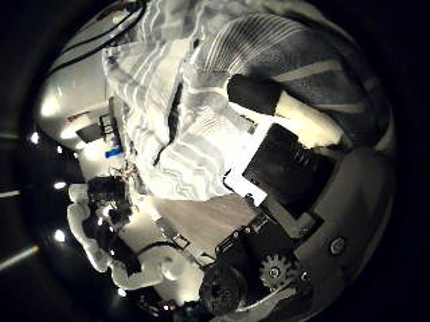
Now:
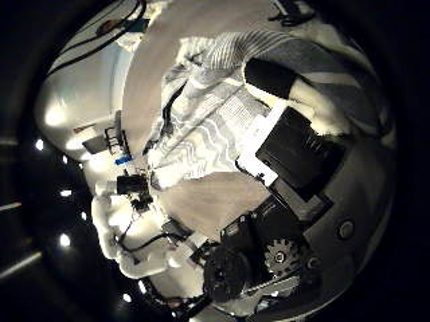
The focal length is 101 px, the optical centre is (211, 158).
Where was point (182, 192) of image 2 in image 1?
[179, 211]
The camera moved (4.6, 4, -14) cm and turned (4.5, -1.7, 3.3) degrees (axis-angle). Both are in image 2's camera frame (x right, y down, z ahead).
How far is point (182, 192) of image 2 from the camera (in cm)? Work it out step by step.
In image 1: (179, 211)
Lens distortion: too large to triangulate
Depth by eye ≈ 39.8 cm
